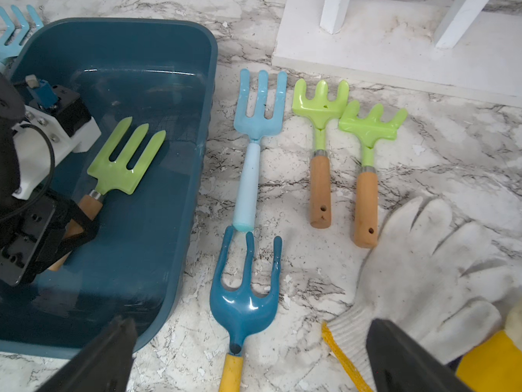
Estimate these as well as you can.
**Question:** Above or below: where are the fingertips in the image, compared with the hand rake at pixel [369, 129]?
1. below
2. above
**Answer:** 1

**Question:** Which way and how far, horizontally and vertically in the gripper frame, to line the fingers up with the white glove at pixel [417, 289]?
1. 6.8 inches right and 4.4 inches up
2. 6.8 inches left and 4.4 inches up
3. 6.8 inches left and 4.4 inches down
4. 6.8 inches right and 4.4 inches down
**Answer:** 4

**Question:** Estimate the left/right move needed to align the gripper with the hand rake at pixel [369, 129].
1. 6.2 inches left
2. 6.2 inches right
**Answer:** 2

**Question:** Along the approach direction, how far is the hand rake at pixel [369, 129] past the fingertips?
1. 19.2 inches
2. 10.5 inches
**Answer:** 2

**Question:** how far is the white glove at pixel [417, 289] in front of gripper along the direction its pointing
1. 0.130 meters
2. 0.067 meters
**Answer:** 1

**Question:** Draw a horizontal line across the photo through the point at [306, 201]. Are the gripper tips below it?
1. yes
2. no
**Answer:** 1

